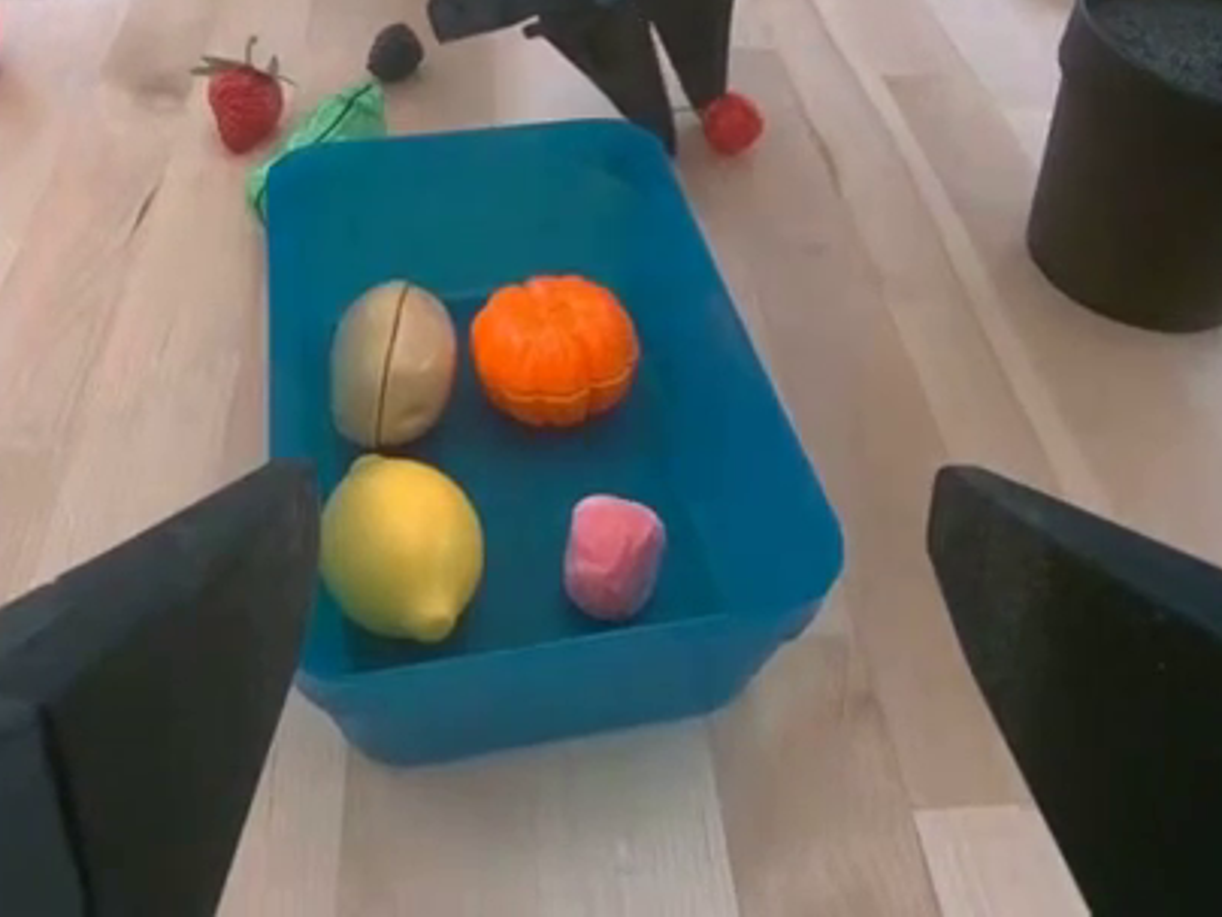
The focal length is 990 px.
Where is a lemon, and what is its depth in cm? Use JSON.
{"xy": [397, 519], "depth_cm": 25.1}
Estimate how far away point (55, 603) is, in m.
0.071
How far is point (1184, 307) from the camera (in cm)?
35.5
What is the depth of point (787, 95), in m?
0.473
